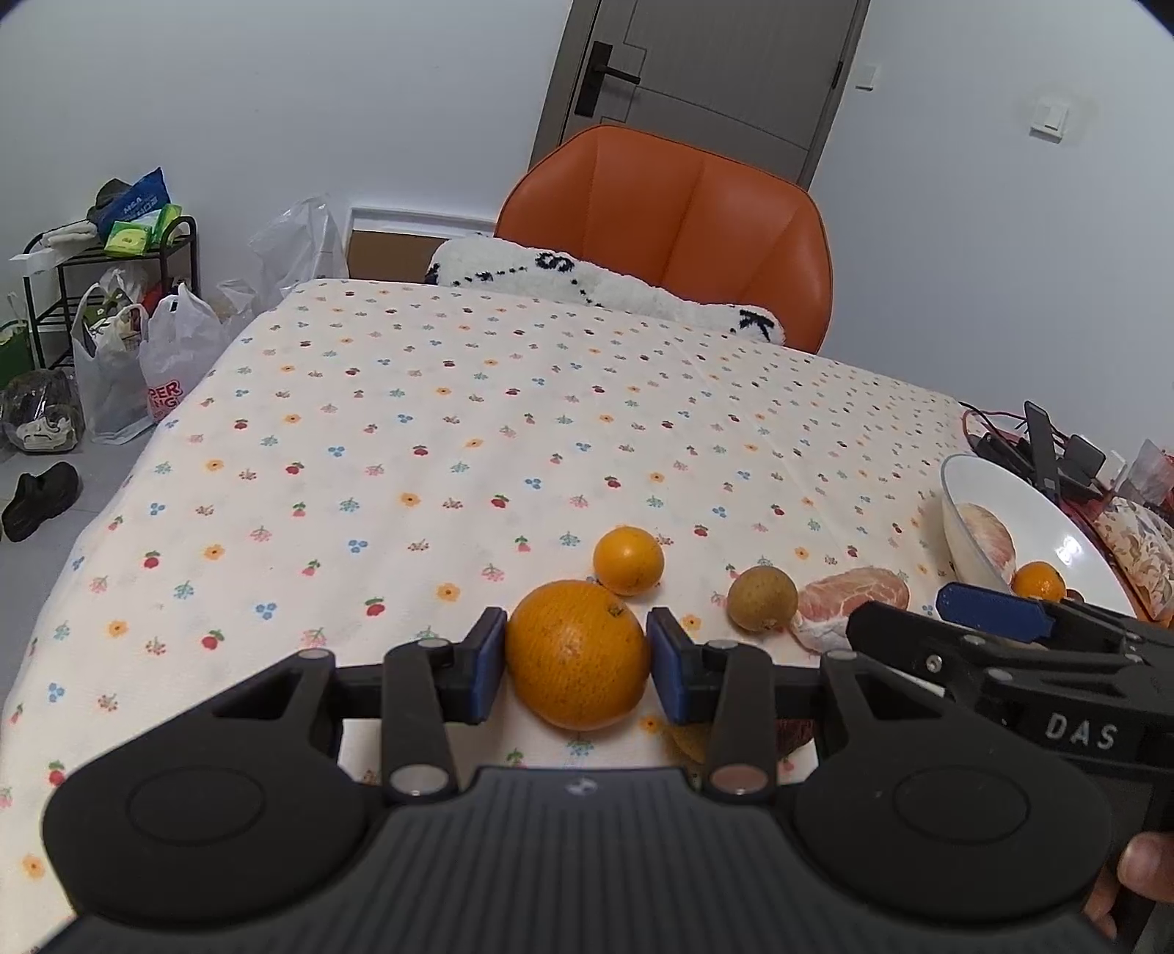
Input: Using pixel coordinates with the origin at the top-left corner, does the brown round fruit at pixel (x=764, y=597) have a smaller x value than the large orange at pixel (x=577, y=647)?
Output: No
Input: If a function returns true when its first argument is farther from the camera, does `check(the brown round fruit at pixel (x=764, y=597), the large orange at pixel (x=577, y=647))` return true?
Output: Yes
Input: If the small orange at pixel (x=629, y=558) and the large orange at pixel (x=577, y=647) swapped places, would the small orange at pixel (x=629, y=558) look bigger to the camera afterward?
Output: Yes
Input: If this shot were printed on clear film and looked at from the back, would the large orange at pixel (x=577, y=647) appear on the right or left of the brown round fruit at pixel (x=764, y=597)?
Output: Right
